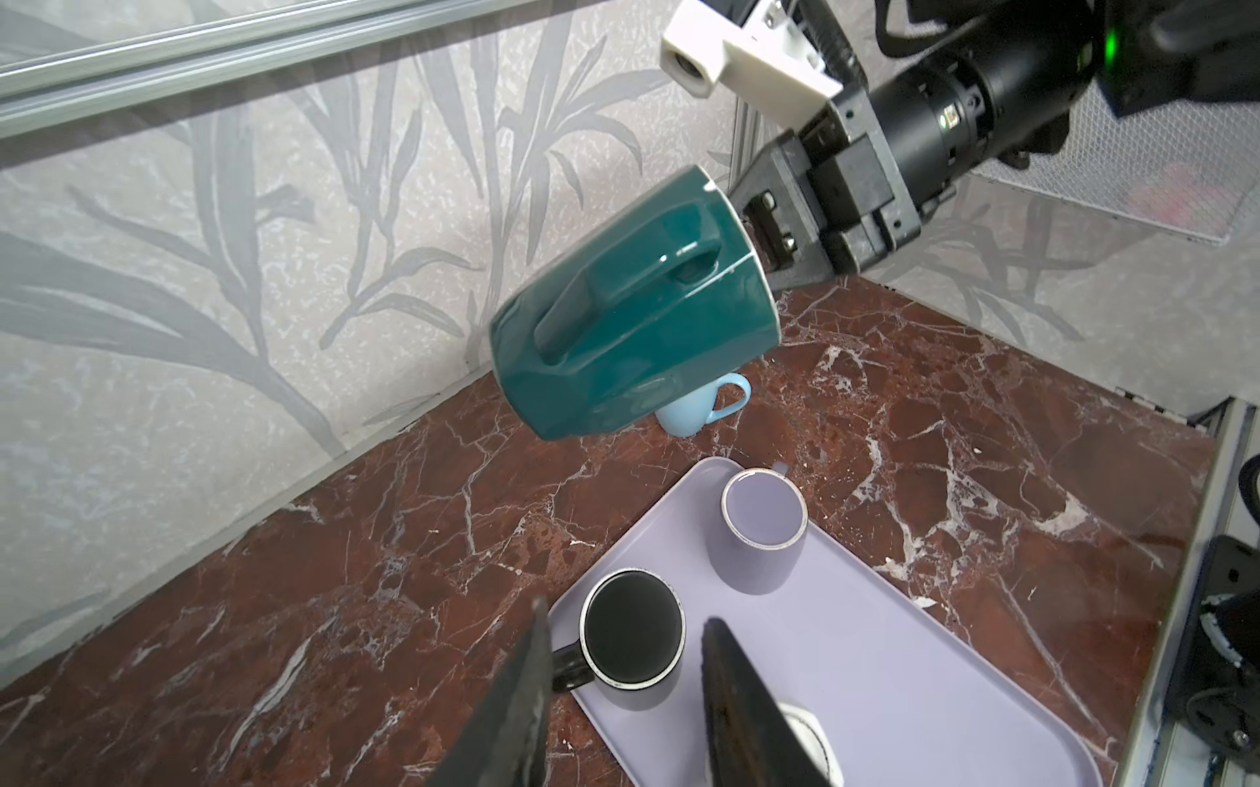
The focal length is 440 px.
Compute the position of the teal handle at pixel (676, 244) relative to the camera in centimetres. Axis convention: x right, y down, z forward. 1.5, -4.3, 13.8
